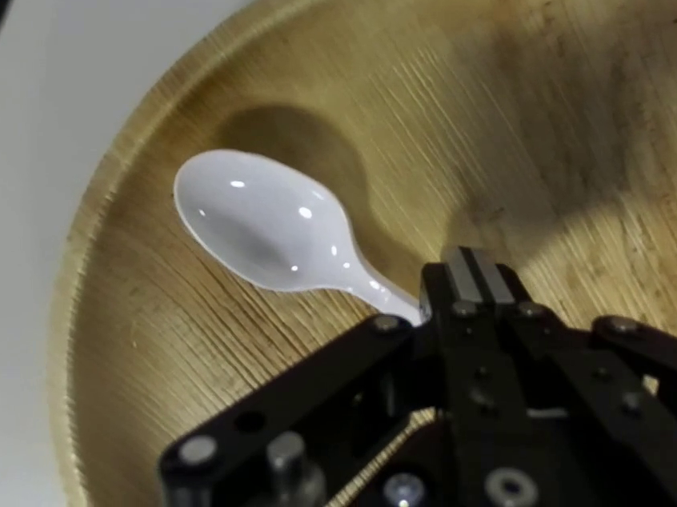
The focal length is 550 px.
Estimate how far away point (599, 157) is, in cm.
17.1
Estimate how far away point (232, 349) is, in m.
0.18
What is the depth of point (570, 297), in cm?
17.4
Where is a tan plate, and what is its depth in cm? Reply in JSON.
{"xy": [397, 100], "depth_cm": 17.3}
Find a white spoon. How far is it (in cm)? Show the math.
Pixel: (266, 223)
Endpoints: (278, 291), (328, 190)
Size in the image = sqrt((328 - 278)^2 + (291 - 190)^2) = 113 px
True size: about 3.7 cm
Distance = focal length * true size / size in the image = 550 * 3.7 / 113 = 18.0 cm
